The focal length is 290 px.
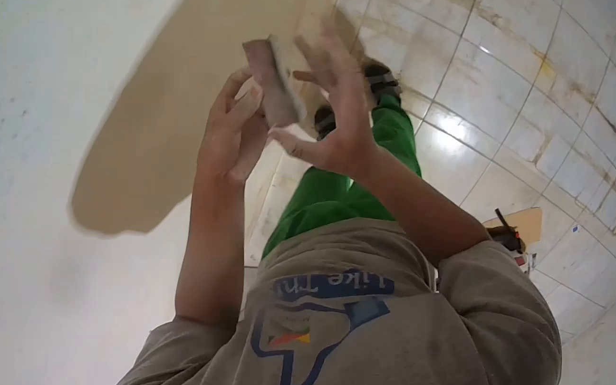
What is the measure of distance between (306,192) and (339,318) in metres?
0.51

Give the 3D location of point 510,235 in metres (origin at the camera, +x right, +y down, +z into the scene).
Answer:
(1.124, 0.272, 1.319)

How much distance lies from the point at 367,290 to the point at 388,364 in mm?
150

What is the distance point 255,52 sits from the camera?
0.28 meters

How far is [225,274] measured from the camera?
0.38 metres

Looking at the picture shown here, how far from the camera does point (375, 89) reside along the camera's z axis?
1.10 m

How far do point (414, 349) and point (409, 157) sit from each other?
2.018 ft

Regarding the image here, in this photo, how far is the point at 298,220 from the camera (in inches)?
24.17

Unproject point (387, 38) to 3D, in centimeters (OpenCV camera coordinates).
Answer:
(32.6, -57.6, 98.7)

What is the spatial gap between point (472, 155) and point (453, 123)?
17.7 cm

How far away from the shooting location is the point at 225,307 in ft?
1.30

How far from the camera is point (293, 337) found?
27.8 centimetres

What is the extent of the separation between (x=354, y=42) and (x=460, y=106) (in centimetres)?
51.2

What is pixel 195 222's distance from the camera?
13.92 inches

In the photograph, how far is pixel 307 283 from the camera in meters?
0.37

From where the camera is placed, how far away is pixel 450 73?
996 mm

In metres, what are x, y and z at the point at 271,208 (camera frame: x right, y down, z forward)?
(-0.201, 0.088, 1.611)

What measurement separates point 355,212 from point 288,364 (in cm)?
36.3
